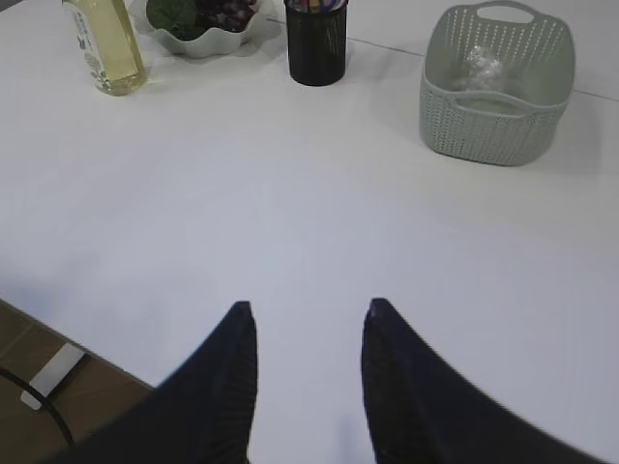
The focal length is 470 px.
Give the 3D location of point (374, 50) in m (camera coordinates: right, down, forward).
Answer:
(0.093, -0.242, 0.705)

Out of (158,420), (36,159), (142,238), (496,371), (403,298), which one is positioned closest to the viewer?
(158,420)

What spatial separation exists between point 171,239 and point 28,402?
940 millimetres

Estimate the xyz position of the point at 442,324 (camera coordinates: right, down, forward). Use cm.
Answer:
(11.0, 9.3, 40.0)

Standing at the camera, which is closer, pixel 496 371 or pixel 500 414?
pixel 500 414

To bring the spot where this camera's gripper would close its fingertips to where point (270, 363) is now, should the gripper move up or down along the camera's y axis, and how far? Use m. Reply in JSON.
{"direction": "down", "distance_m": 0.094}

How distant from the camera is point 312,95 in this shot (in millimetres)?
636

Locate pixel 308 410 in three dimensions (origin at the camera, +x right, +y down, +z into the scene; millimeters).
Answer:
(-3, 146, 354)

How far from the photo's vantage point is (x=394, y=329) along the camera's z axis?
9.9cm

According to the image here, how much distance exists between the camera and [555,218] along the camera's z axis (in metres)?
0.477

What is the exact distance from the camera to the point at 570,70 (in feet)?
1.645

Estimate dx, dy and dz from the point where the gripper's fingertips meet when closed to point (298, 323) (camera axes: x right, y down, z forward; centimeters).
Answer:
(-1.0, 6.7, 28.3)

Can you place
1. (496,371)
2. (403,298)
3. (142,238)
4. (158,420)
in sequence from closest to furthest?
(158,420) → (496,371) → (403,298) → (142,238)

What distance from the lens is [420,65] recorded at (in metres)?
0.674

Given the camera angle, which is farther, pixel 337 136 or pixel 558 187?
pixel 337 136

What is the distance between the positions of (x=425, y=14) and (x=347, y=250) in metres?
0.505

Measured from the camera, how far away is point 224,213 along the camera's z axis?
494mm

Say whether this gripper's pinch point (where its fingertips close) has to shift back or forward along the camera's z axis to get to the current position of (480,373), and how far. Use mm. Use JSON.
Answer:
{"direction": "forward", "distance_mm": 250}

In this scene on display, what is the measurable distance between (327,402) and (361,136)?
0.323 m

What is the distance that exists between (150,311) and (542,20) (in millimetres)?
542

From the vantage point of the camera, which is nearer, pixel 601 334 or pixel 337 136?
pixel 601 334

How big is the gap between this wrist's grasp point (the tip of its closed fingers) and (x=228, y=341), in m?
0.031

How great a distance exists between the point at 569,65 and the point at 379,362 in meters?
0.529

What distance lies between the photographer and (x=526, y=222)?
47.5 centimetres

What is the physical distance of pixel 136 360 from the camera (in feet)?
1.264

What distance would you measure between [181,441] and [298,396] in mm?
317

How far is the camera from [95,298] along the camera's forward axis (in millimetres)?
427
